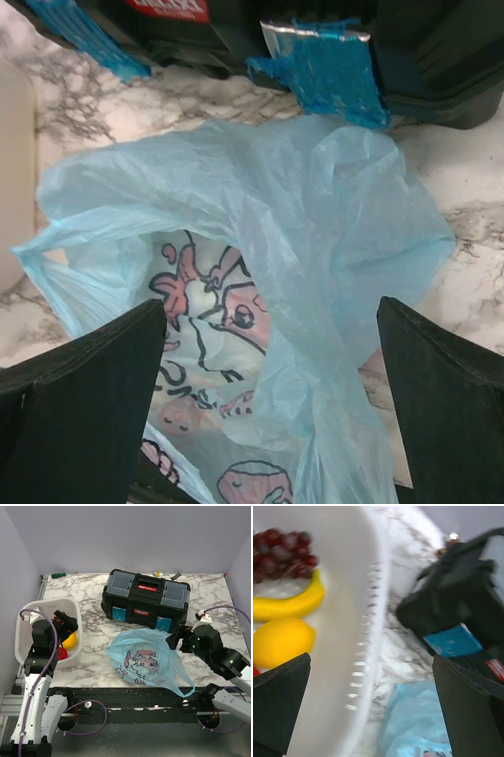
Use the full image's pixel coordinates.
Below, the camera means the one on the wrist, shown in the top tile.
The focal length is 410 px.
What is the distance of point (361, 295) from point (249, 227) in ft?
0.358

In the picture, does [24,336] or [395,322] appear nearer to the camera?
[395,322]

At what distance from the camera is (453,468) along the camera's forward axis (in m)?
0.083

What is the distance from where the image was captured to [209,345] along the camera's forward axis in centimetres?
38.4

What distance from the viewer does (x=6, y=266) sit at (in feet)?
1.632

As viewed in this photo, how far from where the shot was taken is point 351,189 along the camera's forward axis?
26.2 cm

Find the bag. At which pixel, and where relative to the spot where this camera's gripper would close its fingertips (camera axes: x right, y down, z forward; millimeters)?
(263, 231), offset (-1, -30, 53)

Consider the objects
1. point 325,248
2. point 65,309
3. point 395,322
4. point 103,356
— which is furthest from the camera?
point 65,309

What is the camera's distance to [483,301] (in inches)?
11.29

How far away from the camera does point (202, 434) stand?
1.162 ft

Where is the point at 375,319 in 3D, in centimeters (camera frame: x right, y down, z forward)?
(8.3, 4.5, 27.0)

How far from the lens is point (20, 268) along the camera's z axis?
1.685 feet

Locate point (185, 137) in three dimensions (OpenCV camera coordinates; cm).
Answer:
(-4.0, -6.9, 25.3)

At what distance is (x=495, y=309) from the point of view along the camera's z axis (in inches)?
11.13

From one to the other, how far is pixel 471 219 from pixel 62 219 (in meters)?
0.297

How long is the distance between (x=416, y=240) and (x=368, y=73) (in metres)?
0.128

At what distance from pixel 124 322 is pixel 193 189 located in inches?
4.37

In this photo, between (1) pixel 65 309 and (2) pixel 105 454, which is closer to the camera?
(2) pixel 105 454
